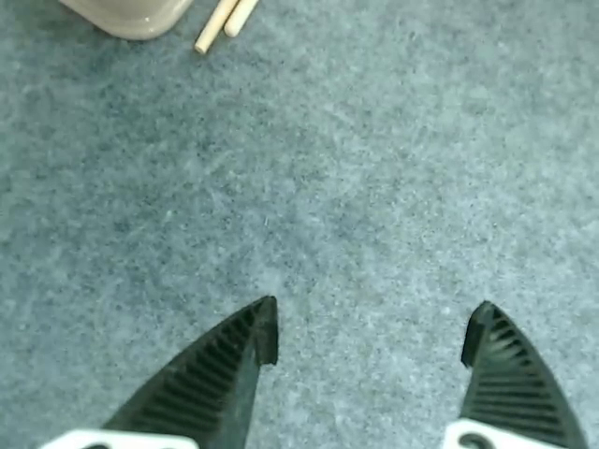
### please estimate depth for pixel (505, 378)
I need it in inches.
3.4 in

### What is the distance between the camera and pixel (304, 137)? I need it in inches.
6.7 in

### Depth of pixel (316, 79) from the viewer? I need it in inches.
6.9 in

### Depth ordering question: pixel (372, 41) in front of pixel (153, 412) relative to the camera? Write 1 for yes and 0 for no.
0

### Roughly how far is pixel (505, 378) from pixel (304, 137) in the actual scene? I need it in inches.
4.5 in

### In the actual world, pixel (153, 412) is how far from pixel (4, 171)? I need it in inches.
4.7 in

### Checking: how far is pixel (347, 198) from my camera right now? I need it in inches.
6.6 in

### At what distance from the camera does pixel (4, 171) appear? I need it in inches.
6.0 in

